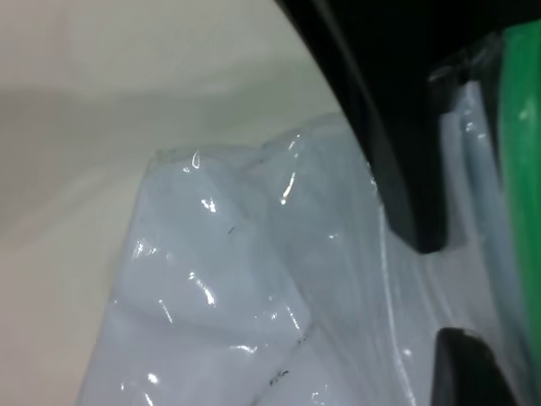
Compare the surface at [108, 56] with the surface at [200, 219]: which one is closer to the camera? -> surface at [200, 219]
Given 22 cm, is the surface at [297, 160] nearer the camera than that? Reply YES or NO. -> NO
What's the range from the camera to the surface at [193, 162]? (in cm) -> 32.3
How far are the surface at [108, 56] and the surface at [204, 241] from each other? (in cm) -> 15.8
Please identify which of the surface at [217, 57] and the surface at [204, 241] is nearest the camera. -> surface at [204, 241]
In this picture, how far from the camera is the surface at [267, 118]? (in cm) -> 32.8
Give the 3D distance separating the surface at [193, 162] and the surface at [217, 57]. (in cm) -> 7.6
